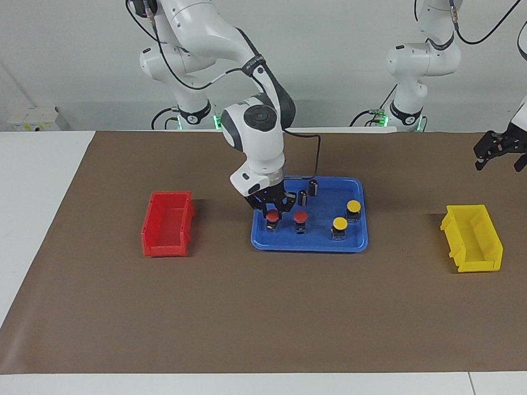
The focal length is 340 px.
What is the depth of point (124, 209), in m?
1.032
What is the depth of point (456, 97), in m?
1.921
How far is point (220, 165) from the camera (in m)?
1.144
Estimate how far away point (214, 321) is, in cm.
84.8
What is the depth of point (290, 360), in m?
0.795
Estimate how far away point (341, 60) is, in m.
1.699
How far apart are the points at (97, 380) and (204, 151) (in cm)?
72.1
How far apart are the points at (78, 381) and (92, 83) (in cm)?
152.8
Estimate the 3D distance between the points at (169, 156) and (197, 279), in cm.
47.8
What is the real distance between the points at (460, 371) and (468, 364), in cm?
2.7
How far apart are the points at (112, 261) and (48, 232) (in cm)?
23.2
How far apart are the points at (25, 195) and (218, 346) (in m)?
0.796
